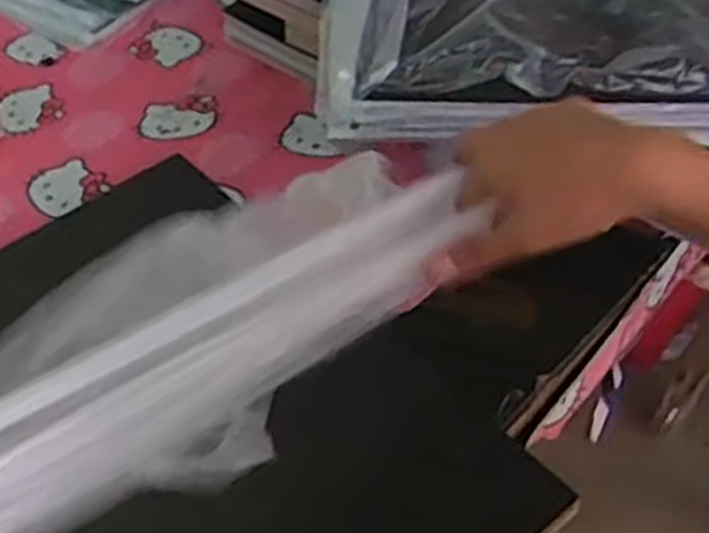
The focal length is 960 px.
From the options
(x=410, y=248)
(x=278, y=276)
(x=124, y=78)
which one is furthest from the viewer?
(x=124, y=78)

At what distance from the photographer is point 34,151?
3.354ft

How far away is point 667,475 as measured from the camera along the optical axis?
1863 mm

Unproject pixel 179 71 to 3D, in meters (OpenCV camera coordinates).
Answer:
(-0.208, -0.233, 1.133)

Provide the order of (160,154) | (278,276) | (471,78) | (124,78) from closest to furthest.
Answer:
(278,276) → (471,78) → (160,154) → (124,78)

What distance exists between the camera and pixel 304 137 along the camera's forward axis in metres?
1.014

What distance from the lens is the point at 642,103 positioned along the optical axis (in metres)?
0.819

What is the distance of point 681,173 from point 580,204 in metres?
0.052

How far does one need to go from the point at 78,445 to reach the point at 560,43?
0.603 meters

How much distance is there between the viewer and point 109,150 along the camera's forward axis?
1015 millimetres

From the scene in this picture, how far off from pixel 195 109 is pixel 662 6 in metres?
0.500

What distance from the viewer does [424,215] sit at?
1.740ft

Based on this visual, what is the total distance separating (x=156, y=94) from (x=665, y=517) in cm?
125.4

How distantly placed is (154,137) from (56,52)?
0.751 feet

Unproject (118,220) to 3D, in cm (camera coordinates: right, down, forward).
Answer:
(-22.4, -4.3, 90.6)

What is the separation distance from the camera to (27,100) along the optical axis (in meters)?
1.079

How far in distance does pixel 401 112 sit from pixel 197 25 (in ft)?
1.493

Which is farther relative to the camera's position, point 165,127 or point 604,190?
point 165,127

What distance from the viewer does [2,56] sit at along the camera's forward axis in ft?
3.770

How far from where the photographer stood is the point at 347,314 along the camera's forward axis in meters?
0.503

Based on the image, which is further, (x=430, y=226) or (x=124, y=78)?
(x=124, y=78)

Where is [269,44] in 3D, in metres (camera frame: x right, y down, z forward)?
(-0.099, -0.258, 1.108)

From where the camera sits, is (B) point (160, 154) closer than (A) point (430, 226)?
No
